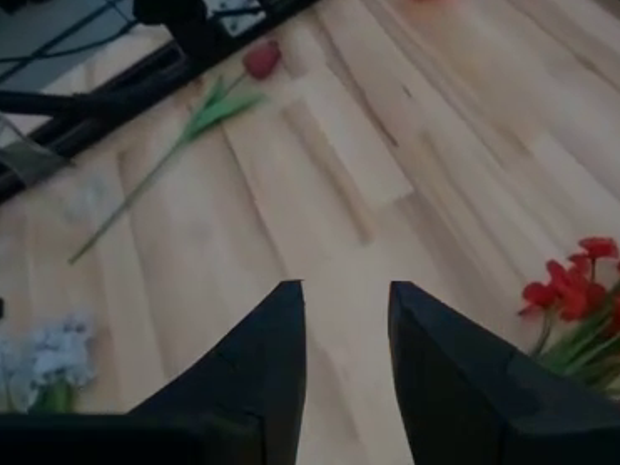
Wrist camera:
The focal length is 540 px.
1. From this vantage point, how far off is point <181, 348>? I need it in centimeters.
Somewhere near 49.2 cm.
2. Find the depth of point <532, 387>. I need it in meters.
The camera is 0.066 m from point <532, 387>.
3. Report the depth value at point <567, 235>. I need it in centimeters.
The camera is 41.3 cm from point <567, 235>.
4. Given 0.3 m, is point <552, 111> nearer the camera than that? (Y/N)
N
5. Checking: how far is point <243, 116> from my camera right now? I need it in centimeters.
60.6 cm from the camera.
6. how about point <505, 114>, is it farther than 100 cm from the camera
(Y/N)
N
